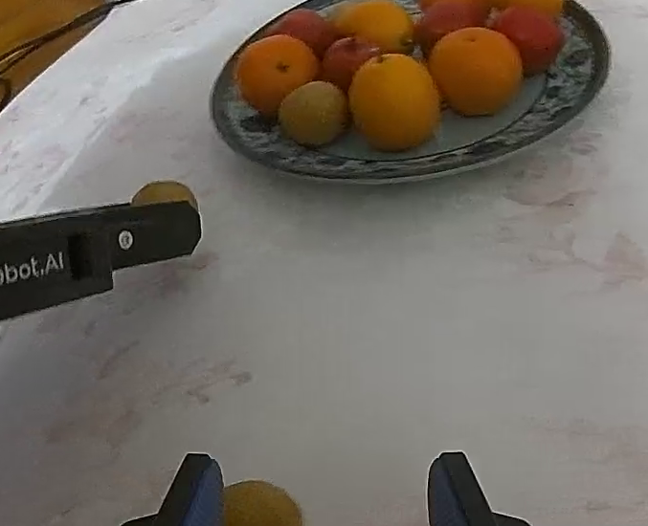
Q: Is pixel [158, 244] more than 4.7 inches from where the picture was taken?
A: Yes.
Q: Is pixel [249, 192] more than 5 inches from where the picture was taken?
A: Yes.
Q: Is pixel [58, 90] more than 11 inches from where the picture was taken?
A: Yes.
